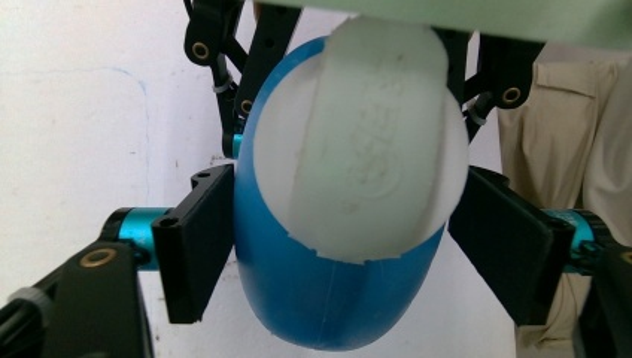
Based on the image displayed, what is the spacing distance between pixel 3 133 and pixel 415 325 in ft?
1.257

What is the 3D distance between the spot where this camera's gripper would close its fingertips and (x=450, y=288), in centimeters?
19.8

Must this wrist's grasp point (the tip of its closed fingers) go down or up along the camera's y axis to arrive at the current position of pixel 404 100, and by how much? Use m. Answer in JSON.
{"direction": "up", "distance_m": 0.022}

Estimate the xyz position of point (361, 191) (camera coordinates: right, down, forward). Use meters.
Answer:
(0.009, 0.002, 0.064)

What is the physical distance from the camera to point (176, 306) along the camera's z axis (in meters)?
0.077

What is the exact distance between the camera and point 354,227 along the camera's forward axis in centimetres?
6.7

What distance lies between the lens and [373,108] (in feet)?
0.199

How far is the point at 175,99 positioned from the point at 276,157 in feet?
0.791

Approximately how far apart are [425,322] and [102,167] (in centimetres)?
29.9

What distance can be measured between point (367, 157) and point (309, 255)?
3.3 cm

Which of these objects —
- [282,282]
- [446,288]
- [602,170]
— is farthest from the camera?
[602,170]

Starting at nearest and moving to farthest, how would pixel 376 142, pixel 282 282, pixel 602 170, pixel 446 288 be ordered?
pixel 376 142 → pixel 282 282 → pixel 446 288 → pixel 602 170

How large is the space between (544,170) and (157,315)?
0.441 metres

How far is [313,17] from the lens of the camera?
0.916 feet

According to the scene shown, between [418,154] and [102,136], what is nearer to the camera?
[418,154]

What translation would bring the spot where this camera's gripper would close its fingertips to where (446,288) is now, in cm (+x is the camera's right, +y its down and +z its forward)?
(9.7, 8.2, 15.0)

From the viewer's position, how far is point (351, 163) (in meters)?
0.062

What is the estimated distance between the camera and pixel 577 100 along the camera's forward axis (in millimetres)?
376

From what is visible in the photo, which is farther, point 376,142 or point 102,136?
point 102,136

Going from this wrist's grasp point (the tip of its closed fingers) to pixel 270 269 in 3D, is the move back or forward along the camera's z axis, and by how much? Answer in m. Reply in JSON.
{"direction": "back", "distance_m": 0.029}

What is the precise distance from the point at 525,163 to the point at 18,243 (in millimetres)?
531

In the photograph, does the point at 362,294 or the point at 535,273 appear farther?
the point at 362,294

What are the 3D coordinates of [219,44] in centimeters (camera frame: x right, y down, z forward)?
(-4.0, -5.6, 13.4)

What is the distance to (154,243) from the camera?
0.074 m

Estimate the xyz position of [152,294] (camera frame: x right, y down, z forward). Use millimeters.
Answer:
(-135, 95, 265)

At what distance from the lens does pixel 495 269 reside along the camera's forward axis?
89mm

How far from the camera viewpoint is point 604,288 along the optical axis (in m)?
0.063
